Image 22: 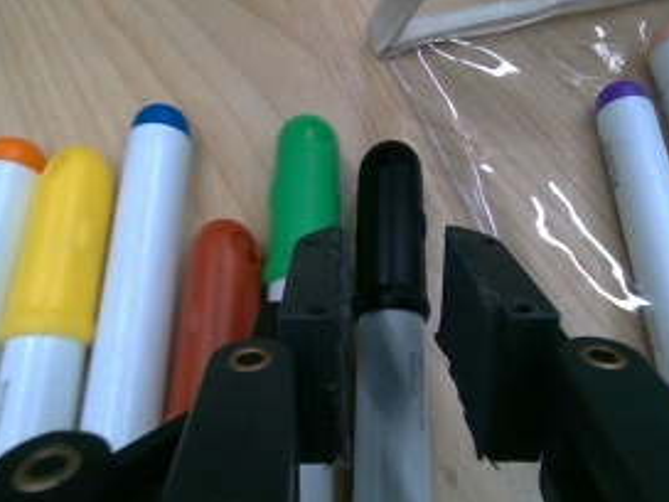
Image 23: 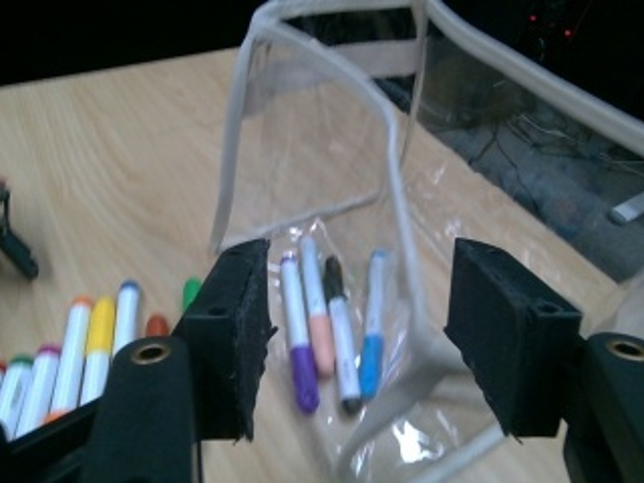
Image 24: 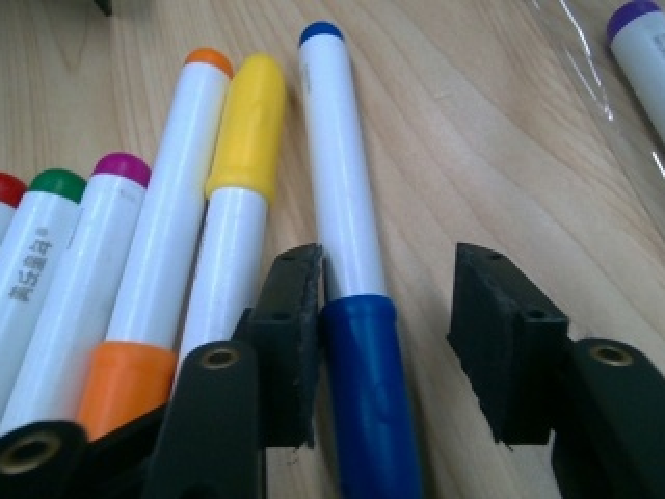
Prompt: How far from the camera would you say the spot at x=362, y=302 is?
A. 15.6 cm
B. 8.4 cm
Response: B

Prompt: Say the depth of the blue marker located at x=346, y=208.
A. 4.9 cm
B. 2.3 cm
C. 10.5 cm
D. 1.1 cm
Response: C

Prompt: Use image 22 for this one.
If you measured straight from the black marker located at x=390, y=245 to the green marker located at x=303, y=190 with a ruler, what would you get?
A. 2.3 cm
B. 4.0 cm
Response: A

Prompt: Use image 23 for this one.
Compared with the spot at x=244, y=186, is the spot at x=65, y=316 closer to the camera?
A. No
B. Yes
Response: B

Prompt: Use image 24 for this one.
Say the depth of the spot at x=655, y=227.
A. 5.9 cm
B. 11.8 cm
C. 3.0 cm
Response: B

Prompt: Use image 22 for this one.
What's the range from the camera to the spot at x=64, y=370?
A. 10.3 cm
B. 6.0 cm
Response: A

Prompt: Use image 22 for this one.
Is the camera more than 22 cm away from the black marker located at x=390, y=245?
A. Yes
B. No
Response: B

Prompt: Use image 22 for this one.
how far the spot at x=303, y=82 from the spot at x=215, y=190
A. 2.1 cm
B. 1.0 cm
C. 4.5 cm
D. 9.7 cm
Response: C

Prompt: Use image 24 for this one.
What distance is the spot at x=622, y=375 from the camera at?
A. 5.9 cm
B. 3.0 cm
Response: A

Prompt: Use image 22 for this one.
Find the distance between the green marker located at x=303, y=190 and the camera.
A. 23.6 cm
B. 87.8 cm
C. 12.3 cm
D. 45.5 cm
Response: C

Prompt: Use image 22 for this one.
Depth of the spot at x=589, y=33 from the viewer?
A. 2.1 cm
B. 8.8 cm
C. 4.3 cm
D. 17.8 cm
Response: D

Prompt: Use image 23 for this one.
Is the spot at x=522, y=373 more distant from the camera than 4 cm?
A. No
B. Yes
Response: B

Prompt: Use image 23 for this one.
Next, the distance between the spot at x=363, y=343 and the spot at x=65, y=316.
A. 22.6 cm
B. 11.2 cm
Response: A

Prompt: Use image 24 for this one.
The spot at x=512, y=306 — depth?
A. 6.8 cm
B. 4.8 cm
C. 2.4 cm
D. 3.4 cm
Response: A

